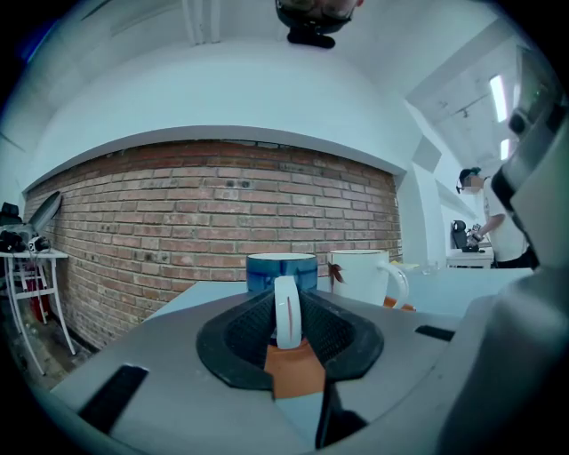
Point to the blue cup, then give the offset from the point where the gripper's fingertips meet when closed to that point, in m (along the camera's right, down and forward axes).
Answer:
(281, 264), offset (-0.012, -0.022, 0.000)

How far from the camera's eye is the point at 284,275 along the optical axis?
0.109 metres

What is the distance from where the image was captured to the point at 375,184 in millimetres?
783

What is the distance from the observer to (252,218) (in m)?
0.571

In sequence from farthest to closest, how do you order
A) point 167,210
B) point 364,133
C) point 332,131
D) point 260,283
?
point 364,133 → point 332,131 → point 167,210 → point 260,283

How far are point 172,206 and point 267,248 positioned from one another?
1.544 ft

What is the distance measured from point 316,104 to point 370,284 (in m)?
0.881

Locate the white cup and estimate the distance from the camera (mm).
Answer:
(361, 275), 125 mm

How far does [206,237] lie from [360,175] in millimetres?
914

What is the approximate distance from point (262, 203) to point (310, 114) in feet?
1.737

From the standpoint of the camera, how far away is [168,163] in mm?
498

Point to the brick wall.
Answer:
[160,222]

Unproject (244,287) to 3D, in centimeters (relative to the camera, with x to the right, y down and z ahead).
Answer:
(-15.7, 22.9, 46.9)

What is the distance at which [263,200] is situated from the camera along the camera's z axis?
592 millimetres

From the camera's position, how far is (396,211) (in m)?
0.807

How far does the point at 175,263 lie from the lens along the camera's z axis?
1.527 ft

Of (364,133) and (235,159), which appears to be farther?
(364,133)

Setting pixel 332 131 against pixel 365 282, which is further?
pixel 332 131

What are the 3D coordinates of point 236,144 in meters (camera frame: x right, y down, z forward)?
(-0.251, -0.416, 0.592)

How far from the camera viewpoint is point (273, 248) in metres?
0.576
